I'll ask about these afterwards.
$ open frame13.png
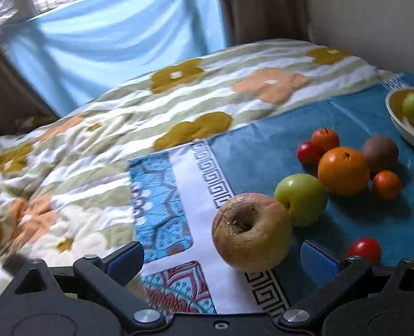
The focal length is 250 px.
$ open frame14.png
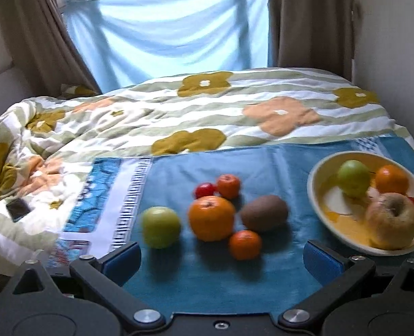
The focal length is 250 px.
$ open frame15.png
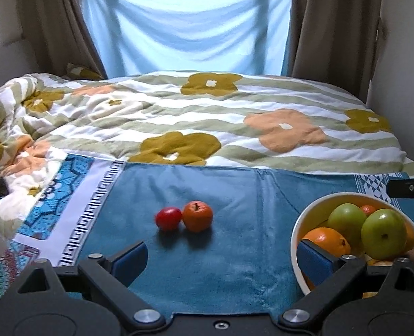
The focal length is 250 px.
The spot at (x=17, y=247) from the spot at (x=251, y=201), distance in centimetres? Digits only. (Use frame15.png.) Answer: 36
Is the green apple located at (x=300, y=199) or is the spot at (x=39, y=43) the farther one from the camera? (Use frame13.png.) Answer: spot at (x=39, y=43)
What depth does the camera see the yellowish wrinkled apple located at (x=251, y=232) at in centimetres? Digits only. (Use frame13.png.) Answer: 20
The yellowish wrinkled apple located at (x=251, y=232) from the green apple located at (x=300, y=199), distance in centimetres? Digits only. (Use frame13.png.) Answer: 6
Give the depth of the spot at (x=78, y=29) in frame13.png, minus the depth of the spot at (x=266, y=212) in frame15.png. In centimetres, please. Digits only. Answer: 87
